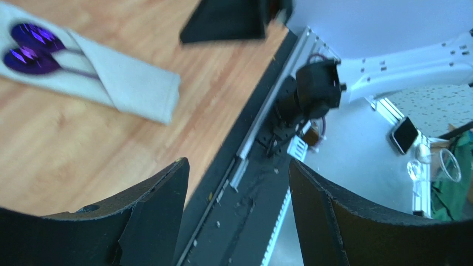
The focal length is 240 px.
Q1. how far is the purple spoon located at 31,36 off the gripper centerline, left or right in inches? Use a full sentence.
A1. In the left-right direction, the purple spoon located at 31,36 is displaced from the claw by 10.4 inches to the left.

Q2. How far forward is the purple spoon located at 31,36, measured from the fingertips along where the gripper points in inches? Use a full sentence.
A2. Along the gripper's pointing direction, the purple spoon located at 31,36 lies ahead of the fingertips by 8.1 inches.

